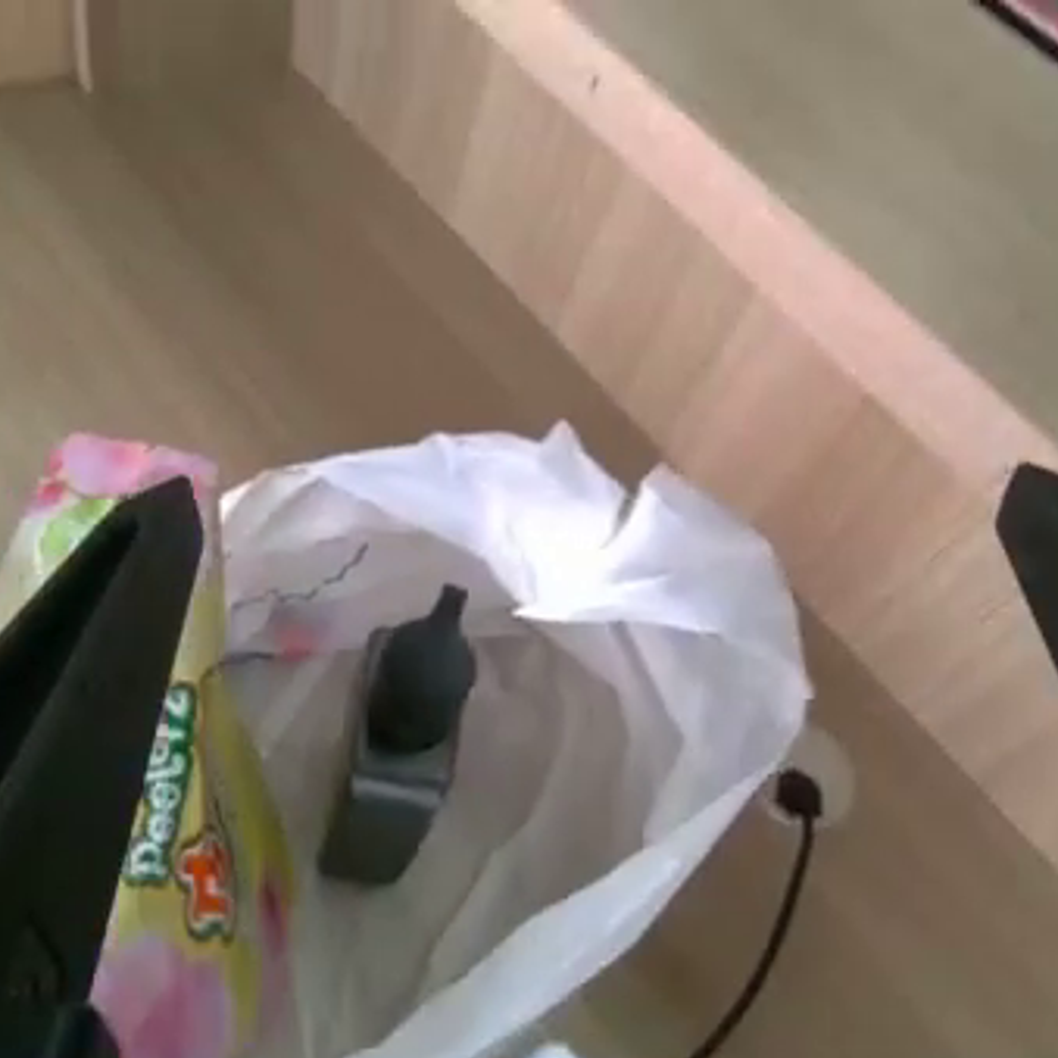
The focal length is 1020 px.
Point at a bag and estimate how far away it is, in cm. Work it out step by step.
Location: (619, 560)
Opposite edges: (514, 439), (521, 1028)
Size in pixels = sqrt((521 - 514)**2 + (1028 - 439)**2) = 589 px
Real size ~ 19.9 cm
Distance = focal length * real size / size in pixels = 1020 * 19.9 / 589 = 34.5 cm
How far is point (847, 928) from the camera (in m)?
0.46
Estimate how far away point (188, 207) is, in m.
0.59
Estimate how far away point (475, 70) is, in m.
0.54
